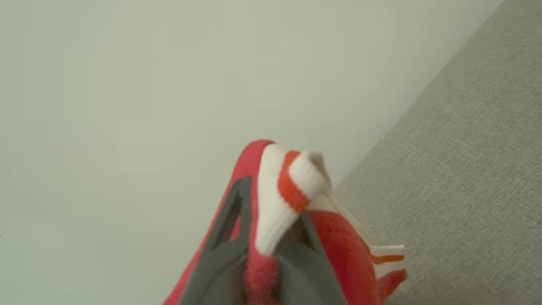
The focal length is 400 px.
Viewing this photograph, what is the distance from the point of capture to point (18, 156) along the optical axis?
498mm

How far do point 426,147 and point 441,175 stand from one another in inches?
1.73

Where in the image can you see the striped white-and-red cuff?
[284, 188]

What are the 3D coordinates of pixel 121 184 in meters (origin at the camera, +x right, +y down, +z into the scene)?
(-0.192, 0.042, 0.520)

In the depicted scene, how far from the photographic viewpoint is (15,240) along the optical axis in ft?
1.734

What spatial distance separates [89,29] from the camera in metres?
0.466

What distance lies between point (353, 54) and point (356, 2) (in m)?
0.058

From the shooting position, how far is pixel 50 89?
480 millimetres

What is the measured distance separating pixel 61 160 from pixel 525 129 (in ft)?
1.617

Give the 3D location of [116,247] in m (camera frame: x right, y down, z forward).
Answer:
(-0.210, 0.129, 0.544)

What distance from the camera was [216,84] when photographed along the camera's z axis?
0.495 meters

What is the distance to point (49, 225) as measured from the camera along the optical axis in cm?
52.7

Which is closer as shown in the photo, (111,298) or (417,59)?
(417,59)

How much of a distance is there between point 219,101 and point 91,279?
31.1 cm

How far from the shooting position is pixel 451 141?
31.8 cm

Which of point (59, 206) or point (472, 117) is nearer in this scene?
point (472, 117)

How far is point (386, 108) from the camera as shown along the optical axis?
522mm
